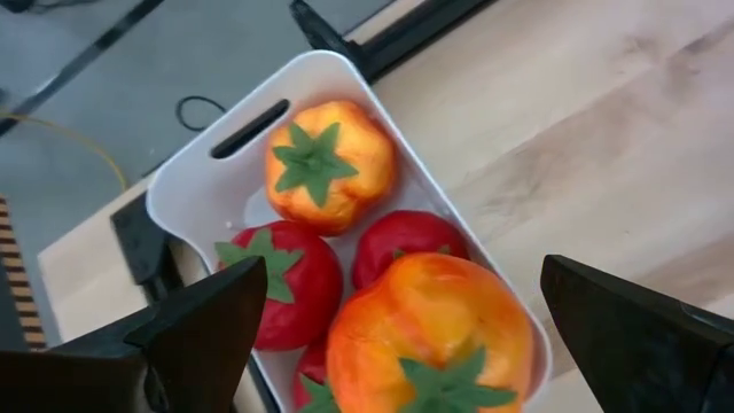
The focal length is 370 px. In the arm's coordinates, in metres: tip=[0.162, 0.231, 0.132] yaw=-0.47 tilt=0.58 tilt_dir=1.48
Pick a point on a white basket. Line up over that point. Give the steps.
White basket: pixel (343, 79)
Spot straight below the gripper: (417, 276)
Gap right in the picture ≈ -0.041 m
Gap up in the picture ≈ 0.105 m
Picture right, in the arm's axes = (cos(yaw), sin(yaw)) = (cos(-0.47), sin(-0.47)) = (0.892, -0.453)
Picture up, in the arm's axes = (-sin(yaw), cos(yaw)) = (0.453, 0.892)
Move = gap right * picture right + gap up * picture up = -0.041 * (0.892, -0.453) + 0.105 * (0.453, 0.892) = (0.011, 0.112) m
Goal = tip + move = (0.162, 0.231) + (0.011, 0.112) = (0.173, 0.343) m
Length of the move = sqrt(0.011^2 + 0.112^2) = 0.113 m
Lined up before the move (within 0.02 m)? 0.113 >= 0.02, so no
